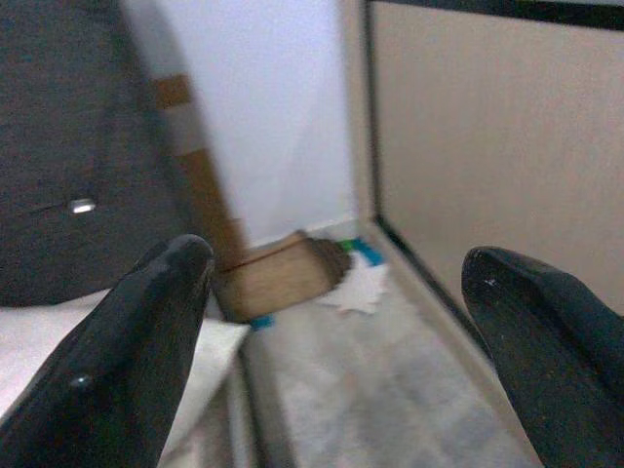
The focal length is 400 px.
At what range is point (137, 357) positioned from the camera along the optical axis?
62 millimetres

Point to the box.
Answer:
(278, 276)

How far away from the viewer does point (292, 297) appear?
1.033 meters

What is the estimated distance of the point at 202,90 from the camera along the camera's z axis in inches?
35.50

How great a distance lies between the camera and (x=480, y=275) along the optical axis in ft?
0.301

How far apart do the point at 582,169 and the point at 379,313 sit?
0.619 m

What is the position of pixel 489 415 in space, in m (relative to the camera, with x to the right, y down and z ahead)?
(0.340, 0.354, 0.768)

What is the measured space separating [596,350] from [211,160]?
97.8 centimetres

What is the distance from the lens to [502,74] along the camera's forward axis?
1.717 ft

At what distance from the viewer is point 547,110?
1.551ft

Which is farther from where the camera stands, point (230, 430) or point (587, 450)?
point (230, 430)

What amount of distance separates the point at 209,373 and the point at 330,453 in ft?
1.435

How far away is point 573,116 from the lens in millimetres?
441

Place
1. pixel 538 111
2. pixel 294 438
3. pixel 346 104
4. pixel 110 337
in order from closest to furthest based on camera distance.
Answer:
pixel 110 337
pixel 538 111
pixel 294 438
pixel 346 104

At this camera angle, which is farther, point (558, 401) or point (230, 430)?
point (230, 430)

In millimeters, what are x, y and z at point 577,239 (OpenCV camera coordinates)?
(323, 8, 486)

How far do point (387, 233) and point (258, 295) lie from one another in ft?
1.264

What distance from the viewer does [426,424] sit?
773 mm
